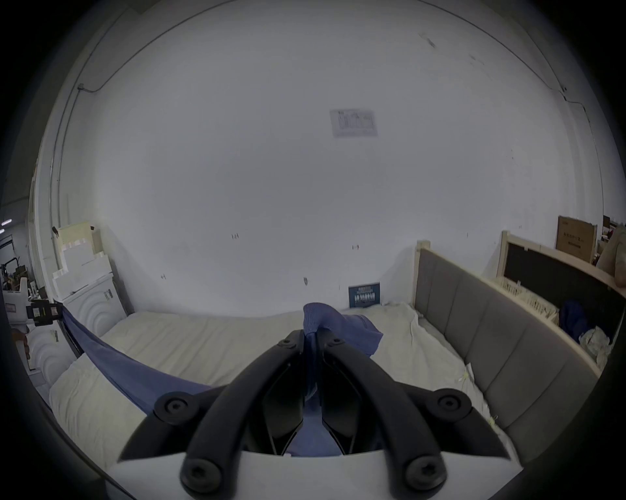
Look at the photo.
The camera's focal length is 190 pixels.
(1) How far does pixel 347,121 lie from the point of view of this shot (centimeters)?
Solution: 76.6 cm.
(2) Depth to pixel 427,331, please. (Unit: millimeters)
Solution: 623 mm from the camera.
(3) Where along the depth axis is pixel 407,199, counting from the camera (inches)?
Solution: Estimated at 33.6 in.
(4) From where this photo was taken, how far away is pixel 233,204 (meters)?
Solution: The camera is 0.878 m from pixel 233,204.
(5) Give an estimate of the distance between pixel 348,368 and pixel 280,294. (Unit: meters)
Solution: Close to 0.969 m.
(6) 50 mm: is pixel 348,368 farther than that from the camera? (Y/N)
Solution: Y
